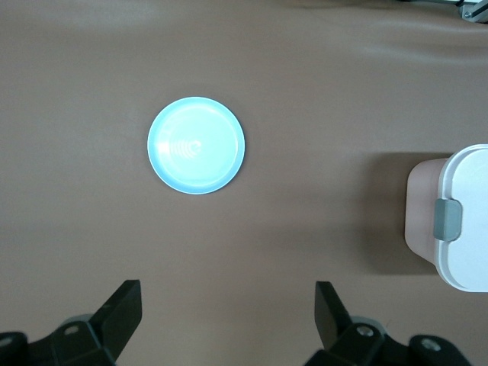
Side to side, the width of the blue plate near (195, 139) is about 185 millimetres.
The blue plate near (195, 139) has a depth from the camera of 576 millimetres.
